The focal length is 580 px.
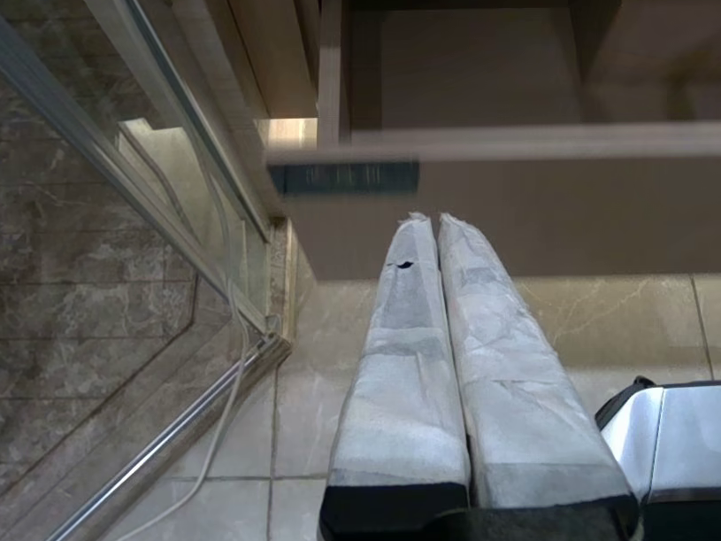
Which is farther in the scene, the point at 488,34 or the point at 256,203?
the point at 256,203

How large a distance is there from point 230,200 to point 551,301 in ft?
1.413

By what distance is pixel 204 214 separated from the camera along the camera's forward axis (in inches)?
20.31

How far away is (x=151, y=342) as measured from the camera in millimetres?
732

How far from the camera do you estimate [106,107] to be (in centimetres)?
32.8

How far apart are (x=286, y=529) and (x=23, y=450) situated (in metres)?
0.330

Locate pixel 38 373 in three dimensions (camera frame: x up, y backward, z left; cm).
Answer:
(-12.9, -71.9, 40.6)

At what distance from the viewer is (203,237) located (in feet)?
1.655

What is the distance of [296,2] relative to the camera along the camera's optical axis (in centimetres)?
48.4

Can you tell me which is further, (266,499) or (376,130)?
(266,499)

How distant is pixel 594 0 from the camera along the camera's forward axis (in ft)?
1.709

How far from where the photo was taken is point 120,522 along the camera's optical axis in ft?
2.196

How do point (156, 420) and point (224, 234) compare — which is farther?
point (156, 420)

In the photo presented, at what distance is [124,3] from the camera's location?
335mm

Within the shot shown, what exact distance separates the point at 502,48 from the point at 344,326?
38.9cm

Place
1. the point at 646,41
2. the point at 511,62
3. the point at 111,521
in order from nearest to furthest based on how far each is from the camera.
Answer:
1. the point at 646,41
2. the point at 511,62
3. the point at 111,521

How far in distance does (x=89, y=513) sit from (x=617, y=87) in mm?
740

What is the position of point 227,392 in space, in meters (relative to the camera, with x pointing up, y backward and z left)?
(-0.150, -0.694, 0.164)

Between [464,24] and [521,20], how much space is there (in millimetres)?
61

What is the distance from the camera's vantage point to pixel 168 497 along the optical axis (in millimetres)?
676

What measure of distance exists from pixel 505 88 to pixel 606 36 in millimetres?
106

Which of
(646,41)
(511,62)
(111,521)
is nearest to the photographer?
(646,41)

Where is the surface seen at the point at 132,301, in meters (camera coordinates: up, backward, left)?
(-0.042, -0.755, 0.304)
